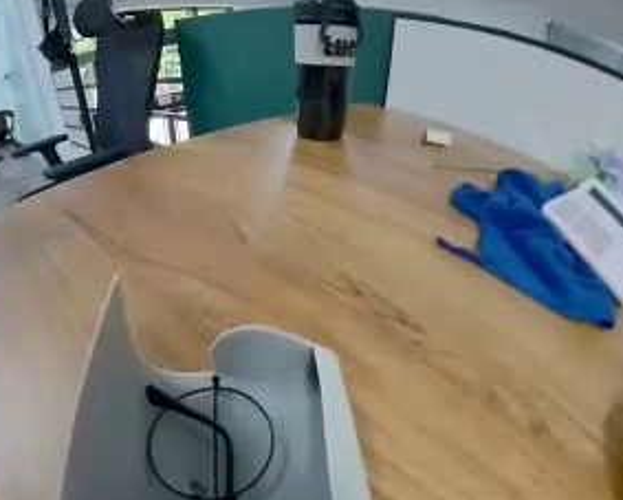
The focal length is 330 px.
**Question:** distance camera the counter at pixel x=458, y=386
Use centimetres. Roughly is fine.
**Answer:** Looks like 17 centimetres.

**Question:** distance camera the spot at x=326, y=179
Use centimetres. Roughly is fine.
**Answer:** Looks like 38 centimetres.

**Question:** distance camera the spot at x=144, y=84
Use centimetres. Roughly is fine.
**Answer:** Looks like 100 centimetres.

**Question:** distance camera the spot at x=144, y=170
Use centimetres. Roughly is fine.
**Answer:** Looks like 39 centimetres.

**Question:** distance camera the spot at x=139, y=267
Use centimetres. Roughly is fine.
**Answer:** Looks like 22 centimetres.

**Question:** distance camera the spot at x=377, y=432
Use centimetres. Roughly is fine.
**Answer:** Looks like 14 centimetres.

